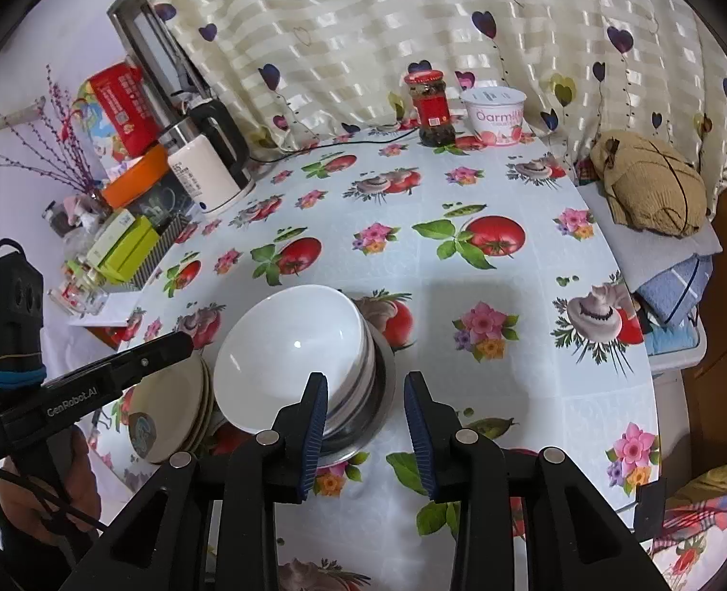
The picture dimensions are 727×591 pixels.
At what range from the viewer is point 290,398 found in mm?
193

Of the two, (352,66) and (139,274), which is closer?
(352,66)

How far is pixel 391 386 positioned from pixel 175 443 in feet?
0.740

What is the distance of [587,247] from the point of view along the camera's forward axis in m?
0.243

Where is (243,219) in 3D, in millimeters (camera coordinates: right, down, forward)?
(-225, -144, 510)

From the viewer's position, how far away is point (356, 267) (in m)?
0.331

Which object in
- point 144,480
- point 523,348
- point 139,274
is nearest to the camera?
point 523,348

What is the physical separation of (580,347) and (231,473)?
253 mm

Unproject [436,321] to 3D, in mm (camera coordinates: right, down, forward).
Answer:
(65, 23, 257)

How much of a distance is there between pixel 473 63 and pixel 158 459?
2.593 ft

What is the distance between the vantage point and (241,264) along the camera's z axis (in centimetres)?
41.7

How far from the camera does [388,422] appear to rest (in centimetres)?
21.5

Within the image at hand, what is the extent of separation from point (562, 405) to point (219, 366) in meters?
0.254

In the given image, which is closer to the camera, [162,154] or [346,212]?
[346,212]

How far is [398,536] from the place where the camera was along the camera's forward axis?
6.13 inches

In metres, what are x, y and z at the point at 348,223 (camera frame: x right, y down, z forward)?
(-0.020, -0.096, 0.388)

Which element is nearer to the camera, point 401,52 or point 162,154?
point 401,52

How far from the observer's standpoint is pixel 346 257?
0.347m

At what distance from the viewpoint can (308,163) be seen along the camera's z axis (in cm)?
58.0

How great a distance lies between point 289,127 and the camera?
2.056ft

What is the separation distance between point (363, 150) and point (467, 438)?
568 mm

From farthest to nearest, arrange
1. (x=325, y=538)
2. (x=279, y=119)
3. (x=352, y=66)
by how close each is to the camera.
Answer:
(x=279, y=119)
(x=352, y=66)
(x=325, y=538)

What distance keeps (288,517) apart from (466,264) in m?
0.288
